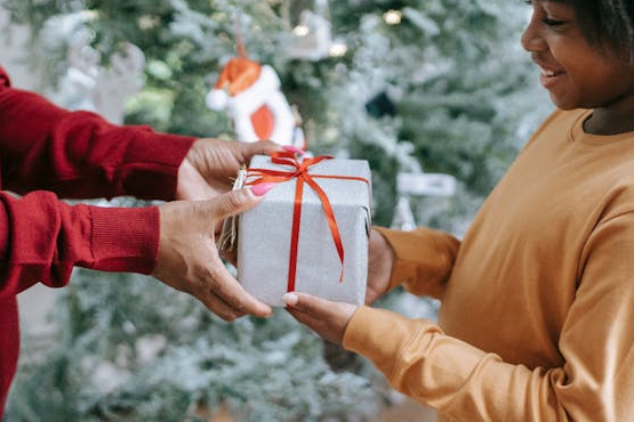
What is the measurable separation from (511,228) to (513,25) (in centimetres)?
74

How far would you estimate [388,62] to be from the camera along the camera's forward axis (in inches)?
59.1

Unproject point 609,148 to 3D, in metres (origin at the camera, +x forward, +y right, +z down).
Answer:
(0.71, 0.32, -0.07)

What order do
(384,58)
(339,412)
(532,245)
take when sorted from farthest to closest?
1. (339,412)
2. (384,58)
3. (532,245)

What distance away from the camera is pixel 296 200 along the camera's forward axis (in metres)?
0.78

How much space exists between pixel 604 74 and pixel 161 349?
135 cm

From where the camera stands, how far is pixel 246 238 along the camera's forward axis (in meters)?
0.80

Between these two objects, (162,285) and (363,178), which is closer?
(363,178)

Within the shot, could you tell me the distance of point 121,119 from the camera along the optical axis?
4.64 ft

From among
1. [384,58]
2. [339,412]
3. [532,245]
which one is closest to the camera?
[532,245]

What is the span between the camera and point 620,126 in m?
0.73

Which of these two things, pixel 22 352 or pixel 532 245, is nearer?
pixel 532 245

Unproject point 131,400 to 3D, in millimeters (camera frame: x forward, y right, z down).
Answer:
(1399, -394, 405)

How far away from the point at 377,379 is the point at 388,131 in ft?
2.32

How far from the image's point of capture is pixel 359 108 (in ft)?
4.72

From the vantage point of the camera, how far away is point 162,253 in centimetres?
75

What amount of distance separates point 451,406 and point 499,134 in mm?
963

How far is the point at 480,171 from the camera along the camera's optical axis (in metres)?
1.63

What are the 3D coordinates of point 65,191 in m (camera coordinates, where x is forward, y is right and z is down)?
(0.98, -0.37, -0.03)

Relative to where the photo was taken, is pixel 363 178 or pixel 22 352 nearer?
pixel 363 178

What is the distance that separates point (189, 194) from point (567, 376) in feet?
1.85

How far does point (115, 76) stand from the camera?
4.35 ft

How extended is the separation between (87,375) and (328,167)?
104 centimetres
